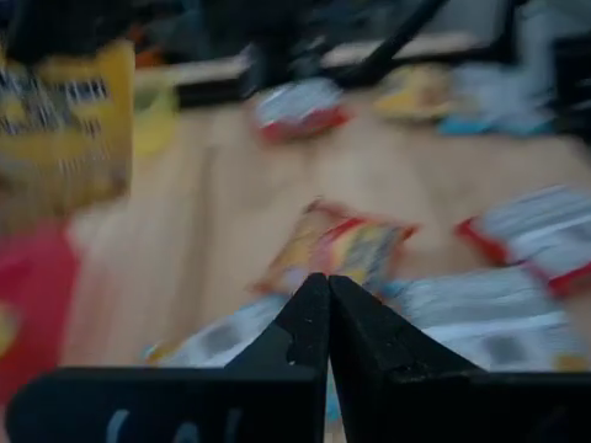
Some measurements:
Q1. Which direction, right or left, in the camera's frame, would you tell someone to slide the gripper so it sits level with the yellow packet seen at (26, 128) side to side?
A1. left

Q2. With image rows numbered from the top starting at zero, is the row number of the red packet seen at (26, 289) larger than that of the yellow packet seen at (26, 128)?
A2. yes

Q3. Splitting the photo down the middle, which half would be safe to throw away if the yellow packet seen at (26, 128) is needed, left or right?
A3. right

